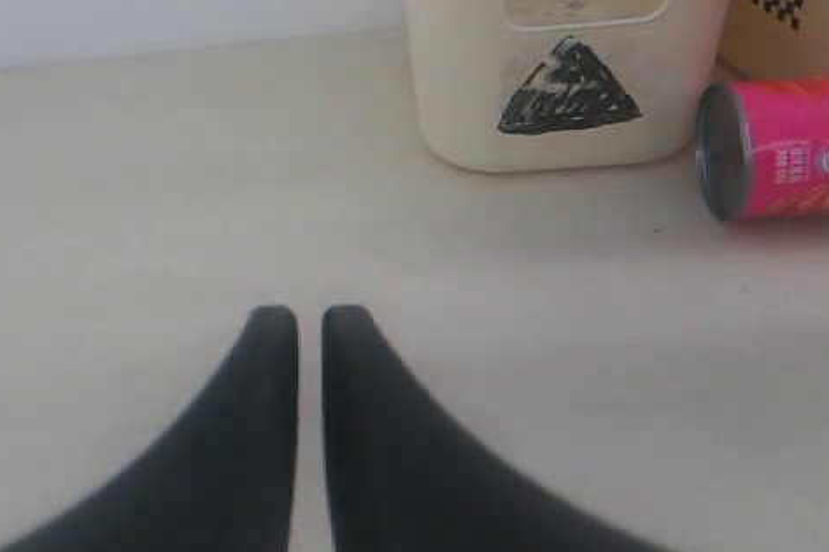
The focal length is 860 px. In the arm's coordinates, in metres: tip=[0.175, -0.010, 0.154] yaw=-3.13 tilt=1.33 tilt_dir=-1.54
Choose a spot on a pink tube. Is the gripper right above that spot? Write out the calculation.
Pink tube: at (791, 149)
Where the gripper would land: below the picture
Gap right in the picture ~ 0.188 m
Gap up in the picture ~ 0.224 m
Picture right, in the arm's axes = (cos(yaw), sin(yaw)) = (cos(-3.13), sin(-3.13)) = (-1.000, -0.012)
Picture up, in the arm's axes = (-sin(yaw), cos(yaw)) = (0.012, -1.000)
Move = gap right * picture right + gap up * picture up = 0.188 * (-1.000, -0.012) + 0.224 * (0.012, -1.000) = (-0.185, -0.226) m
New position = tip + move = (0.175, -0.010) + (-0.185, -0.226) = (-0.010, -0.236) m
Length of the move = sqrt((-0.185)**2 + (-0.226)**2) = 0.292 m
Lined up (within 0.02 m)? 0.292 >= 0.02, so no
